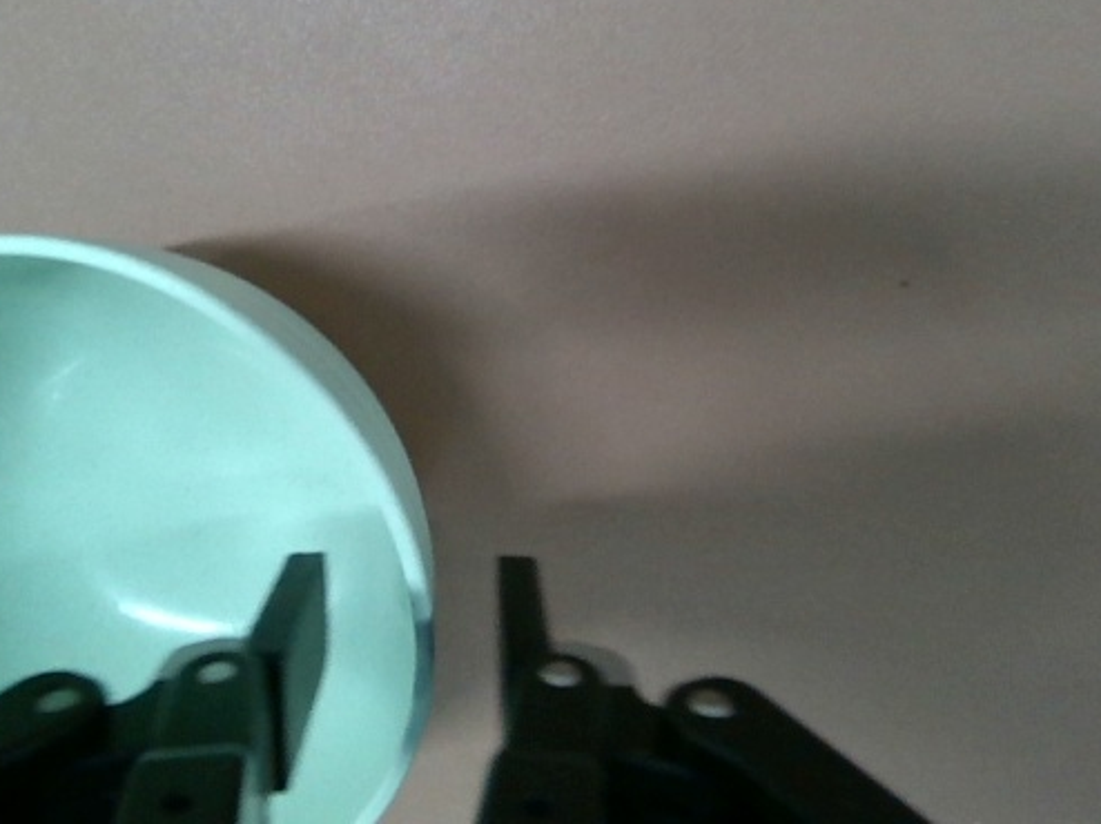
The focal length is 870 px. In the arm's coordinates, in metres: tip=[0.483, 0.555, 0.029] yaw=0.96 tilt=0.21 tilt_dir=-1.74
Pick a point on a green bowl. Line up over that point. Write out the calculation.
Green bowl: at (43, 455)
Spot straight below the gripper: (451, 523)
Gap right in the picture ~ -0.091 m
Gap up in the picture ~ 0.017 m
Picture right, in the arm's axes = (cos(yaw), sin(yaw)) = (cos(0.96), sin(0.96)) = (0.574, 0.819)
Picture up, in the arm's axes = (-sin(yaw), cos(yaw)) = (-0.819, 0.574)
Move = gap right * picture right + gap up * picture up = -0.091 * (0.574, 0.819) + 0.017 * (-0.819, 0.574) = (-0.066, -0.065) m
New position = tip + move = (0.483, 0.555) + (-0.066, -0.065) = (0.417, 0.490) m
Distance to move = sqrt((-0.066)**2 + (-0.065)**2) = 0.093 m
Lined up before the move (within 0.02 m)? 0.093 >= 0.02, so no
